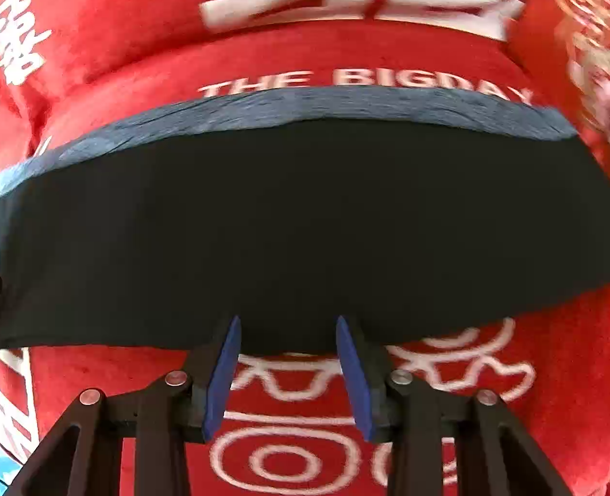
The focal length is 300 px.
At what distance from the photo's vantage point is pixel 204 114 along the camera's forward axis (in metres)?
0.18

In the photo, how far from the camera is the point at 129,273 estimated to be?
0.508 feet

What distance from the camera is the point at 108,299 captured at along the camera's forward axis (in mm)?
152

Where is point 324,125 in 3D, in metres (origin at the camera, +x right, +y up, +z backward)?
(0.012, 0.073, -0.167)

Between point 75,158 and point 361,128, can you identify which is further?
point 75,158

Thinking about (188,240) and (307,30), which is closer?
(188,240)

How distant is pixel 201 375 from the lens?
0.253 ft

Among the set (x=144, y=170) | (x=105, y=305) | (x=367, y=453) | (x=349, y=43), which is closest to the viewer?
(x=367, y=453)

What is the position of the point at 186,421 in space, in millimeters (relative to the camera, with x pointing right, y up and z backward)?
(-30, -45, -62)

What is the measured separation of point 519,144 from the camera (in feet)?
0.49

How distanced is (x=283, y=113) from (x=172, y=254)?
4.27 inches

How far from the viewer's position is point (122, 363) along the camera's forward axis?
0.484 feet

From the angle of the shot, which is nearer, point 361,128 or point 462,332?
point 462,332

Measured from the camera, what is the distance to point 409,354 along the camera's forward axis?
137 mm

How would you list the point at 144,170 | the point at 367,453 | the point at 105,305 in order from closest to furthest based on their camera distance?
the point at 367,453 → the point at 105,305 → the point at 144,170

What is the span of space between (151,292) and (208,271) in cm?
3.8

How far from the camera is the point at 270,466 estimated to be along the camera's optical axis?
127 mm

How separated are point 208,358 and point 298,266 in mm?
71

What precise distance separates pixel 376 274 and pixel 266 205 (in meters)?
0.07

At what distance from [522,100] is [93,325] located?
385 millimetres

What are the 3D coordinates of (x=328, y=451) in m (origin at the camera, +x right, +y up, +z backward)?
(0.014, -0.105, -0.127)

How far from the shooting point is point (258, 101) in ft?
0.58

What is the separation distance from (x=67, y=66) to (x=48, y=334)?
30.4 centimetres
